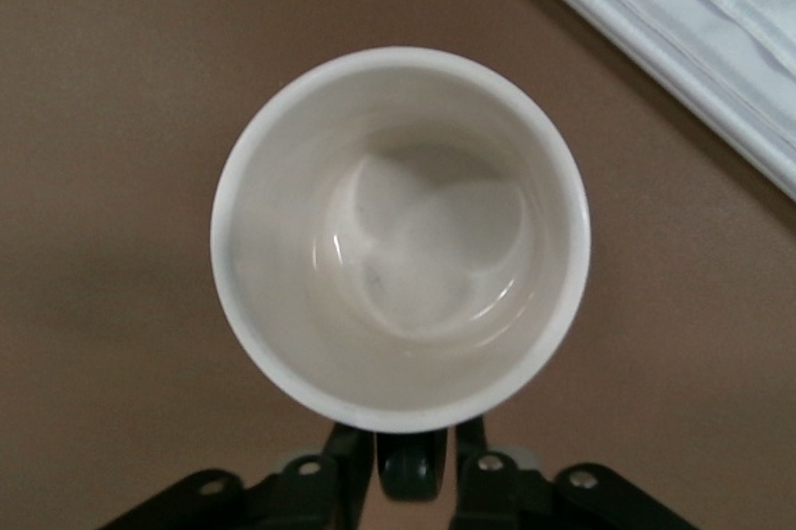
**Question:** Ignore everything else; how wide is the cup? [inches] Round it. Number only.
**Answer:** 4

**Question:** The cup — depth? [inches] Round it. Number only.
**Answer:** 8

